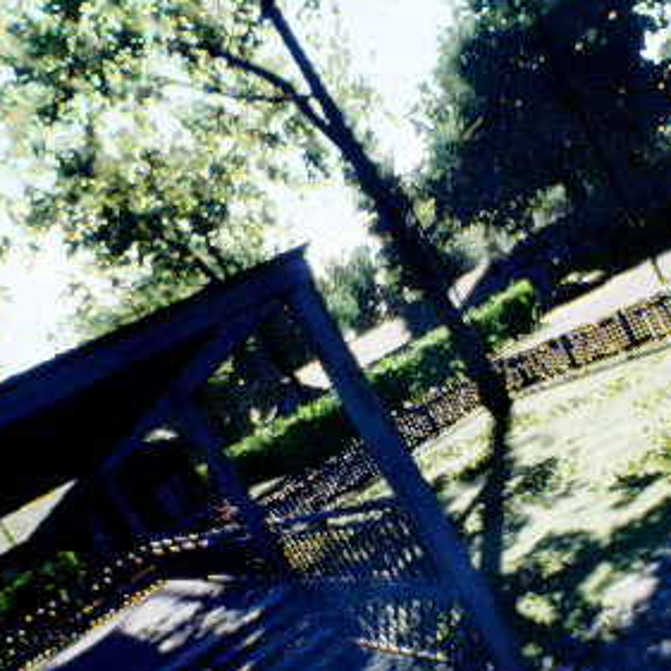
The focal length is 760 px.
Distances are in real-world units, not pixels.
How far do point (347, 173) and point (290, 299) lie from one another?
1961 centimetres

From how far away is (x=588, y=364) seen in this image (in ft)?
73.3

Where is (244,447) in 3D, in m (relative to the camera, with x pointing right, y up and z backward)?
(-6.61, -8.72, -57.11)

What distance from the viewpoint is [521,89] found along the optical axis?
7840cm

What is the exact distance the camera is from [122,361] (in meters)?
6.10

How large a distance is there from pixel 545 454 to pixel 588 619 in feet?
26.4

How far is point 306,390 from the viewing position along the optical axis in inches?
2196

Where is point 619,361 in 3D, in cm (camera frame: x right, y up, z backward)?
(791, -82, -2079)

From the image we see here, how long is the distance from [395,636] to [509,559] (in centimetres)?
219

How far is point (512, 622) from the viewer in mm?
8075

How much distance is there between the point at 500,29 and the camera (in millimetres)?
83352

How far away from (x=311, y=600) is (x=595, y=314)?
30253 mm

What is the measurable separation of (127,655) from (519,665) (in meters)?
8.72

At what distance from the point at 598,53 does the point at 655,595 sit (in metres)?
71.1

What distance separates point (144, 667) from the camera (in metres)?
11.3

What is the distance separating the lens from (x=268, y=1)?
2185 centimetres

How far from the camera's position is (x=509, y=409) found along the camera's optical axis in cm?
2334

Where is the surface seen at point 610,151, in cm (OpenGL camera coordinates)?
(2817, 1794, -8017)
